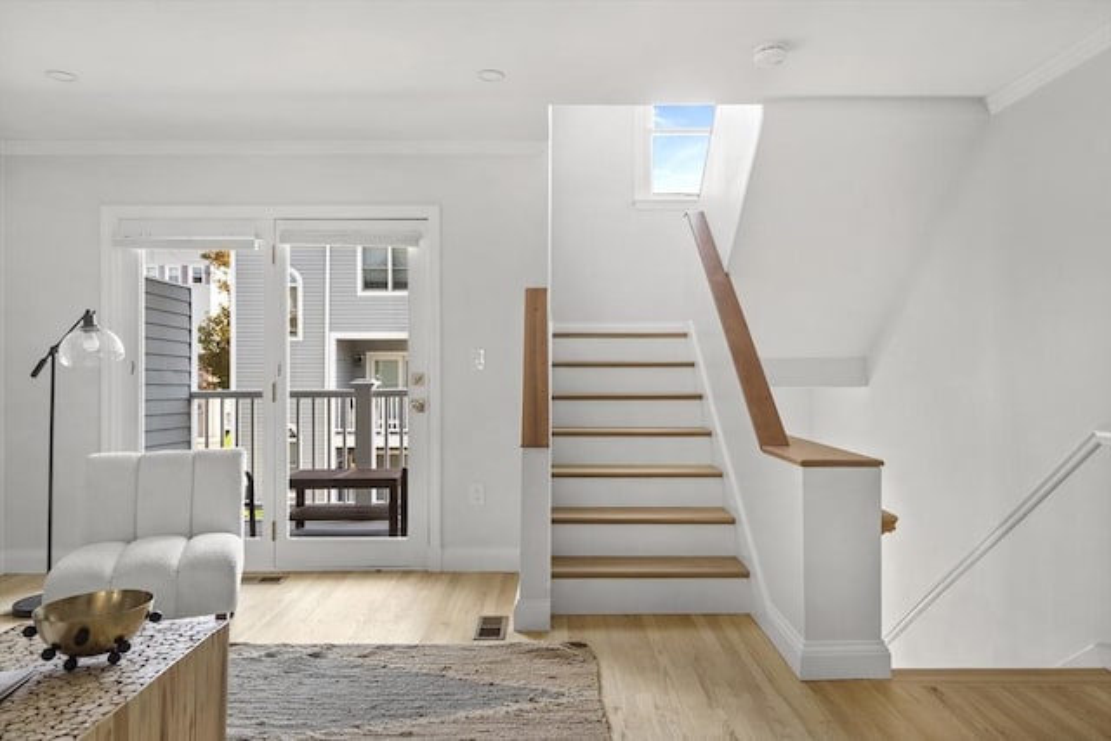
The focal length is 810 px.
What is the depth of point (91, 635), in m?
1.746
